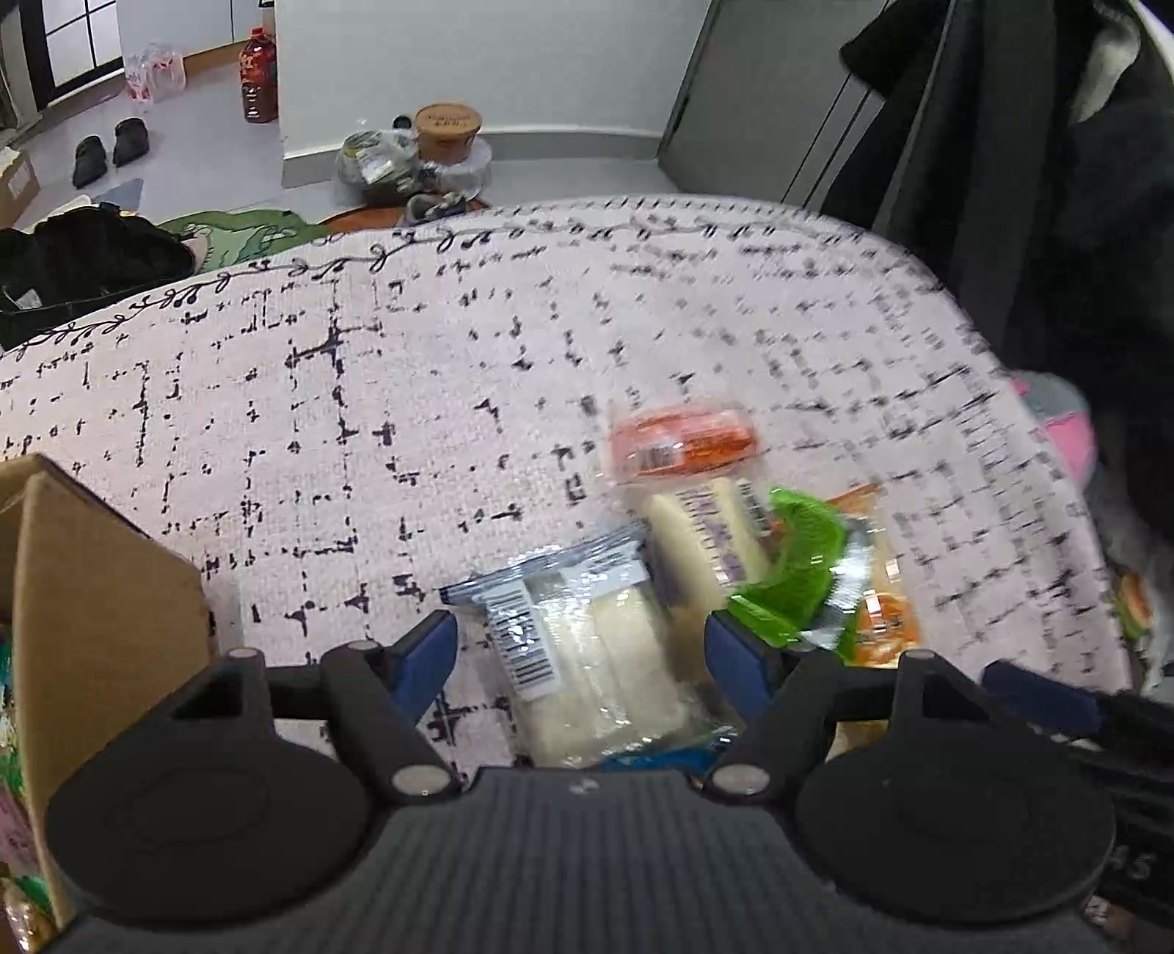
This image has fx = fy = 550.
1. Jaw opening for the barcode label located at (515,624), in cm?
1.4
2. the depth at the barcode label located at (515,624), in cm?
15.0
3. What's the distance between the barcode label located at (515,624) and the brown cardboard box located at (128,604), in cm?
10.7
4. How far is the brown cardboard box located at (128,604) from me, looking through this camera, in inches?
3.8
